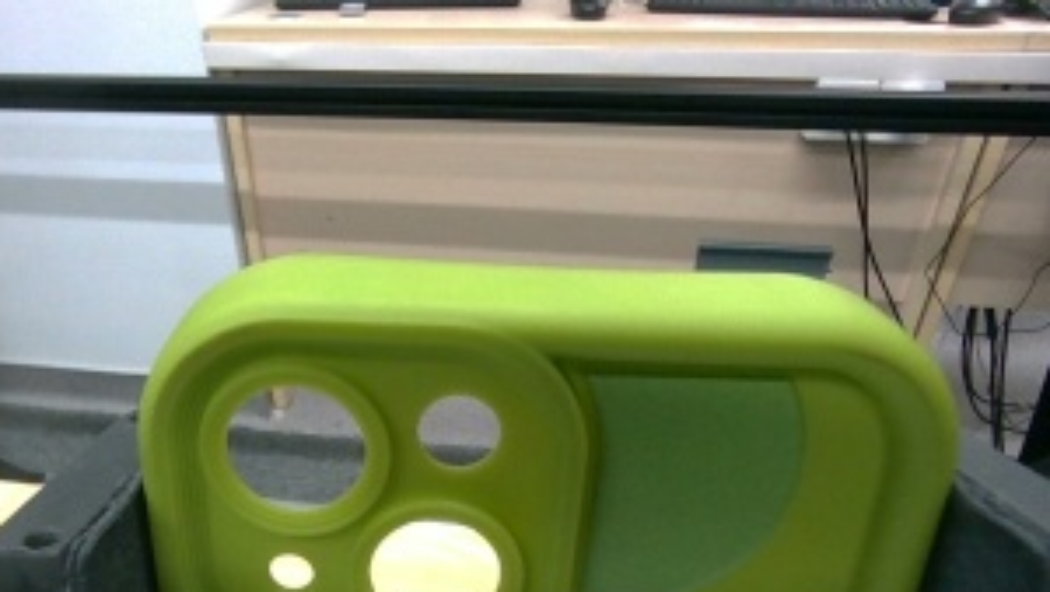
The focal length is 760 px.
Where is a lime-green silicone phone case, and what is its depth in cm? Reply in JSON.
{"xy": [701, 499], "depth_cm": 7.5}
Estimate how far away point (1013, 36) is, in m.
1.038
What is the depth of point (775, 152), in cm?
117.2
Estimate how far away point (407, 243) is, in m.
1.374
